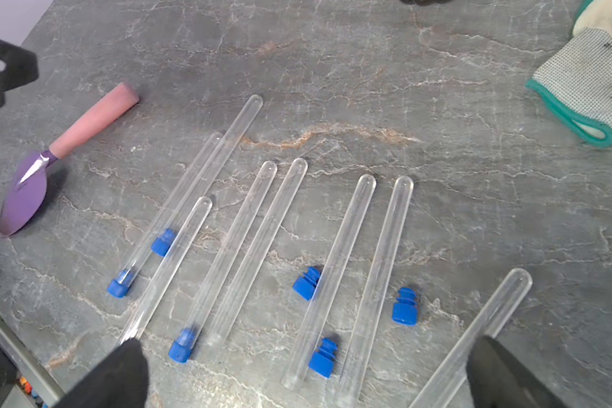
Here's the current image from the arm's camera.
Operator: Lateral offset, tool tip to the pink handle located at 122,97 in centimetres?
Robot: left: 20.2 centimeters
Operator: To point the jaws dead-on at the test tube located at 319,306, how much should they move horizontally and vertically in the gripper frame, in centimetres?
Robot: right: 0.9 centimeters, then down: 13.0 centimeters
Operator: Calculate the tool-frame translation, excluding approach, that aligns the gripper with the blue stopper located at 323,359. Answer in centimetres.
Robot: right: 1.1 centimeters, then down: 14.6 centimeters
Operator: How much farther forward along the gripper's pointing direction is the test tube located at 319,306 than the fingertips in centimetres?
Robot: 13.5 centimeters
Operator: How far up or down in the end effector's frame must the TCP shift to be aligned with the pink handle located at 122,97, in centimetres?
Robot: down: 4.6 centimeters
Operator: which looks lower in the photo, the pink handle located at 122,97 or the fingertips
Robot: the fingertips
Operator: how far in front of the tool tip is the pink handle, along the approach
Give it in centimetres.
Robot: 32.3 centimeters
